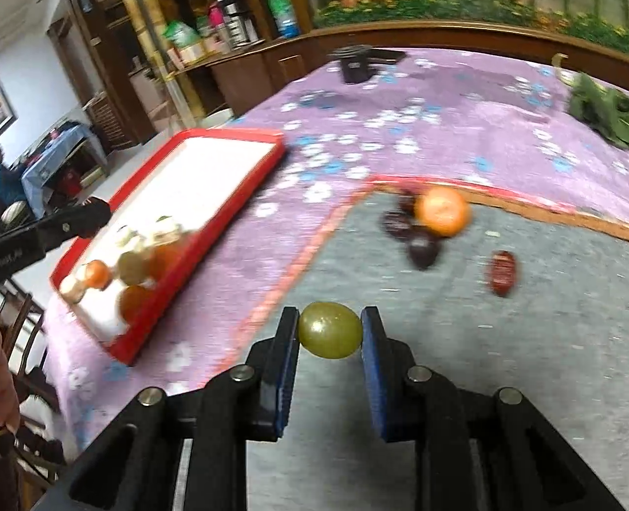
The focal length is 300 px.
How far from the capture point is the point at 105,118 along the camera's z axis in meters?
3.047

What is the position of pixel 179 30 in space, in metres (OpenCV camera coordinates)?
(-0.873, -1.390, 1.381)

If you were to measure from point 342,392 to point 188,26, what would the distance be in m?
2.293

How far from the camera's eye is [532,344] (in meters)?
0.138

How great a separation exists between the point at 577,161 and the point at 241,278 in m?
0.344

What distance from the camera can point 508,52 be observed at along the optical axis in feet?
2.589

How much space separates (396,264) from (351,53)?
0.409m

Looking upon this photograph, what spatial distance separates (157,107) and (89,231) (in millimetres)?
4946

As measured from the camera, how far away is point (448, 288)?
0.585 ft

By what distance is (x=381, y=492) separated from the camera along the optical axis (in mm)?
114

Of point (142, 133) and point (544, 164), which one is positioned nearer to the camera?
point (544, 164)

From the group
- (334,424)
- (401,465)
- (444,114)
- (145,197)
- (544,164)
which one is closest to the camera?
(401,465)

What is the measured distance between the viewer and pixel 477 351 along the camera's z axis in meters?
0.147

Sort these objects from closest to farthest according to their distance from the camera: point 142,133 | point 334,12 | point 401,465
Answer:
point 401,465
point 334,12
point 142,133

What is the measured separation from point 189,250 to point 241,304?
0.067 m

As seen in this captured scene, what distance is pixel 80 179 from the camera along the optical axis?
9.337 feet

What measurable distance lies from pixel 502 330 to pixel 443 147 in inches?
8.07

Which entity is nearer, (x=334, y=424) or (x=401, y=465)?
(x=401, y=465)

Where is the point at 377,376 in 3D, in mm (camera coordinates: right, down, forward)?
(18, 34, 80)

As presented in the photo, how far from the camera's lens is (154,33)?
1.476 metres

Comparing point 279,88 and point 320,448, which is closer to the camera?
point 320,448

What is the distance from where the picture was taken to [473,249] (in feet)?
0.622

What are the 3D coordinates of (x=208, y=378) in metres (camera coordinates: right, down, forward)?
(-0.072, 0.083, 0.185)
